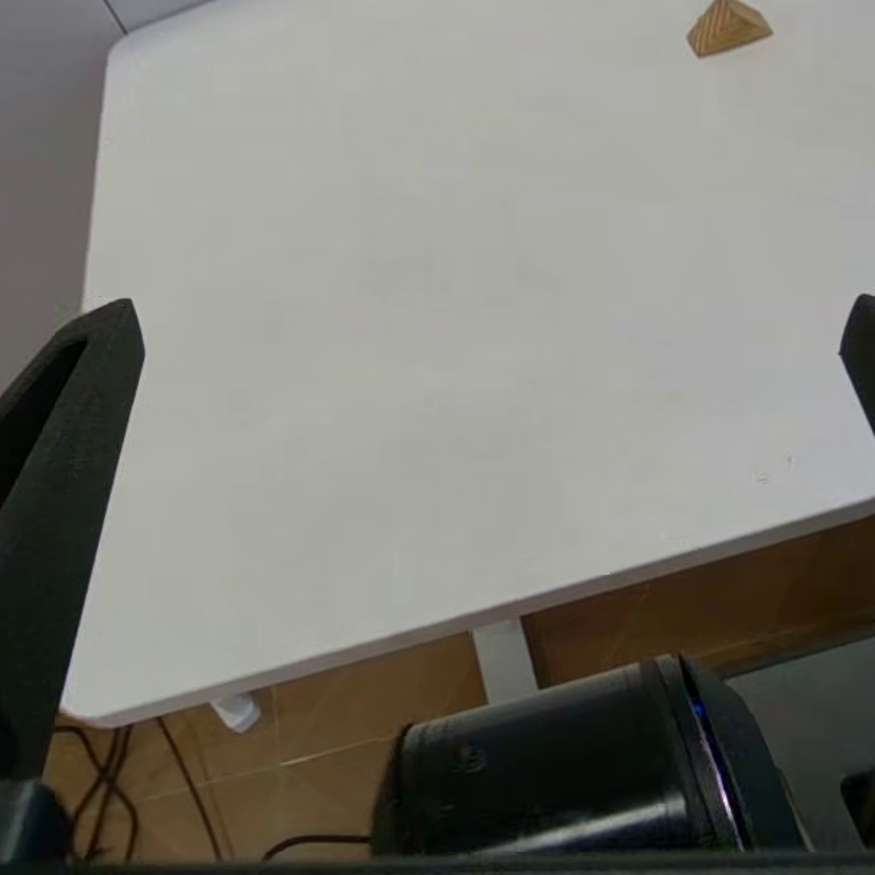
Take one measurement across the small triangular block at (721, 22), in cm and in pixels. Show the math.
Real size ≈ 4.2 cm
Edges: (688, 35), (756, 10)
Size in the image = √((756 - 688)² + (35 - 10)²) = 72 px
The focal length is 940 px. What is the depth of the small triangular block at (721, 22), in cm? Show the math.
Distance = focal length × real size / size in the image = 940 × 4.2 / 72 = 54.8 cm
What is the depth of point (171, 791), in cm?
118.9
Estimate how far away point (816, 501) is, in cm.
39.9
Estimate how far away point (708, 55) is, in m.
0.58
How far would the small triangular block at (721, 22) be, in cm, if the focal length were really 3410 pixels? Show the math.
Distance = focal length × real size / size in the image = 3410 × 4.2 / 72 = 198.9 cm
